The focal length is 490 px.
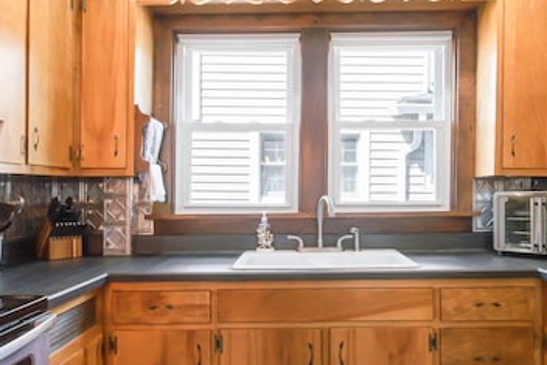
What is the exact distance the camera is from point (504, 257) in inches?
94.0

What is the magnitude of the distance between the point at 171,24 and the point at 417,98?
56.8 inches

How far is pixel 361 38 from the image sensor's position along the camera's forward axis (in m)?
2.80

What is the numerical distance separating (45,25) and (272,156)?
4.12 ft

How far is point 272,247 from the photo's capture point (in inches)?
105

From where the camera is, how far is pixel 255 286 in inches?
83.2

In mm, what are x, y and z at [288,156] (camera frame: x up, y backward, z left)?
(148, -2848, -93)

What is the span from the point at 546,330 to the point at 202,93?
2.15 m

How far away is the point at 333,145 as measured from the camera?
2.82 metres

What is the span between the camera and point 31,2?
2221mm

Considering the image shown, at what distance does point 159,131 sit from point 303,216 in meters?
0.90

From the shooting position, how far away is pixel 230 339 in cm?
211

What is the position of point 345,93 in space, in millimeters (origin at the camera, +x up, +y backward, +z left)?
(505, -2835, -422)

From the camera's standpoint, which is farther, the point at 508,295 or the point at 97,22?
the point at 97,22

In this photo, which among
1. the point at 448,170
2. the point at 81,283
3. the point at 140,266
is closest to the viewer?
the point at 81,283

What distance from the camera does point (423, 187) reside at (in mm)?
2791

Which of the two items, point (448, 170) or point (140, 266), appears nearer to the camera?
point (140, 266)

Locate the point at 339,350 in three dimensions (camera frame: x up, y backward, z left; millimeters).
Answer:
(-728, -2076, -289)

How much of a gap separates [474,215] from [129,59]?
2.00m

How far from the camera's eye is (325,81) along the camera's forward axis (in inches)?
111

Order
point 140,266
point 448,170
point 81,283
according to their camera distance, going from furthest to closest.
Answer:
1. point 448,170
2. point 140,266
3. point 81,283

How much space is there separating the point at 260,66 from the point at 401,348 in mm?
1728

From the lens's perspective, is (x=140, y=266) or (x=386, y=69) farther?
(x=386, y=69)
